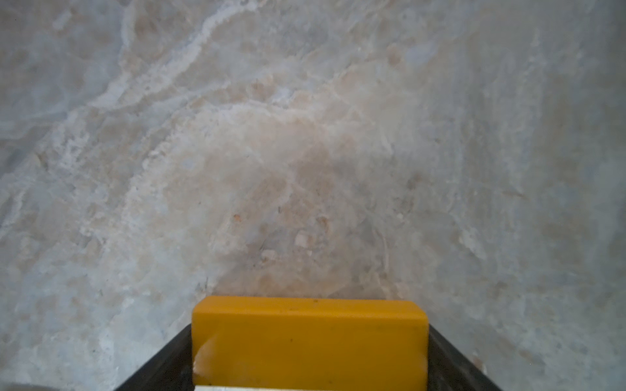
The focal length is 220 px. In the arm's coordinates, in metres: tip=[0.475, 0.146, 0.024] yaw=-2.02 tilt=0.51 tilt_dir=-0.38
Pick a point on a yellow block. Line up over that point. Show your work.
Yellow block: pixel (296, 344)
Going straight down, the gripper lands at: (304, 332)
Gap right in the image ≈ -0.002 m
Gap up in the image ≈ 0.004 m
Image right, in the arm's axes = (cos(yaw), sin(yaw)) = (cos(-2.02), sin(-2.02)) = (-0.434, -0.901)
Image up, in the arm's axes = (-sin(yaw), cos(yaw)) = (0.901, -0.434)
Move = gap right × image right + gap up × image up = -0.002 × (-0.434, -0.901) + 0.004 × (0.901, -0.434) = (0.004, 0.000) m
New position = tip + move = (0.475, 0.146) + (0.004, 0.000) = (0.479, 0.146) m
Length of the move = √(0.004² + 0.000²) = 0.004 m
Lined up before moving (within 0.02 m)? 0.004 < 0.02, so yes
